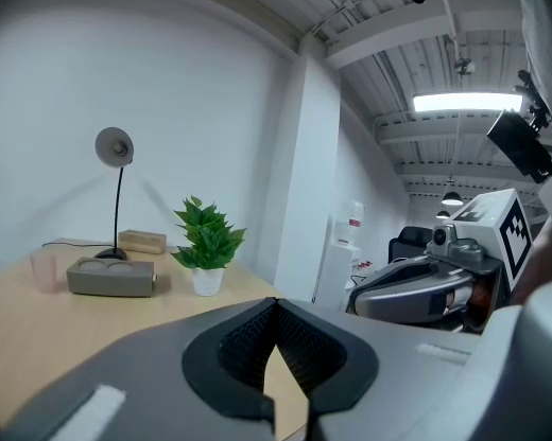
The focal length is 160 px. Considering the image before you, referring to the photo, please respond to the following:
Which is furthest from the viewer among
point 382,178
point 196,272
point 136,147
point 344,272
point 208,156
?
point 382,178

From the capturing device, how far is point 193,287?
1.479ft

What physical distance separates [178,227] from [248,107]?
3.065ft

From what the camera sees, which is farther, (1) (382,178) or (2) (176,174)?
(1) (382,178)

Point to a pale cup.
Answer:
(42, 269)

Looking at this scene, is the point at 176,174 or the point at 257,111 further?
the point at 257,111

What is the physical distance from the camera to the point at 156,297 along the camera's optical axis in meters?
0.343

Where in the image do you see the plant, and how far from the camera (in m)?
(206, 248), 0.404 m

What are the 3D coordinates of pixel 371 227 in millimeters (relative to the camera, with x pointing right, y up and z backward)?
(1623, -109, -2513)

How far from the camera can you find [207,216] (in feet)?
1.441

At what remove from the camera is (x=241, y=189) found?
1.061m

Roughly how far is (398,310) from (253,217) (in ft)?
3.554

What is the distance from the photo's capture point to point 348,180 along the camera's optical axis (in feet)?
6.221

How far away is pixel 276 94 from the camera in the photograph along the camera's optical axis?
1122 mm

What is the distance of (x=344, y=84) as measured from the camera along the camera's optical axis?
1537 millimetres

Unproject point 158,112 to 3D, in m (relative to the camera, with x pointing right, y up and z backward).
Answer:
(-0.641, 0.602, -0.671)

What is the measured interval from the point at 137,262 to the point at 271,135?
116.0 cm

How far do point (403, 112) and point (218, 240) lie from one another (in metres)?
2.885

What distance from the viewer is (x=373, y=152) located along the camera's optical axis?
230.2 cm
